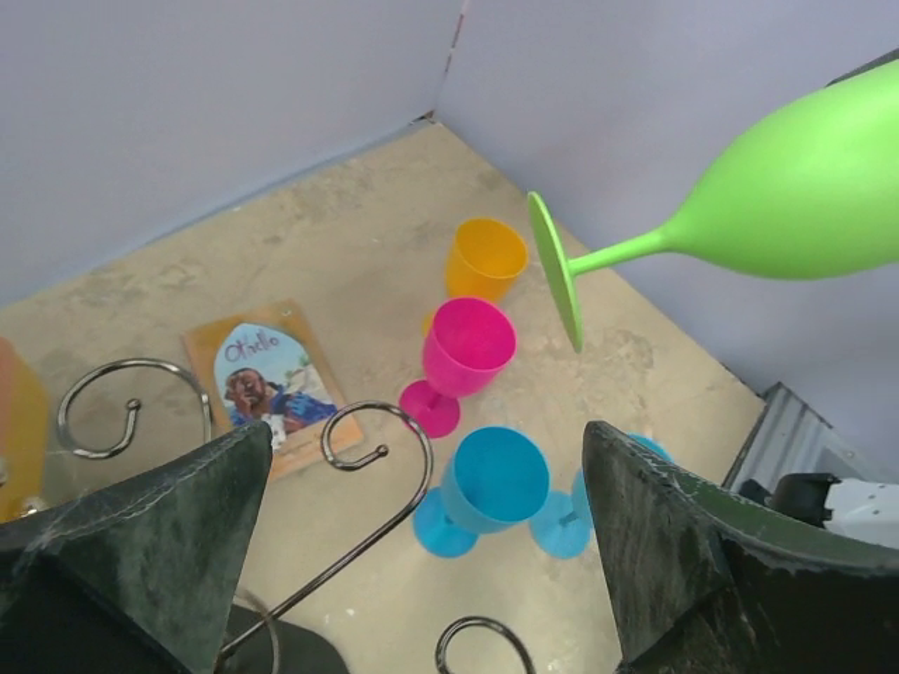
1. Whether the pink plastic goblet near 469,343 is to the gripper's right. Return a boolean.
True
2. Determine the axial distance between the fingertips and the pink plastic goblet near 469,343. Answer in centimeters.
31
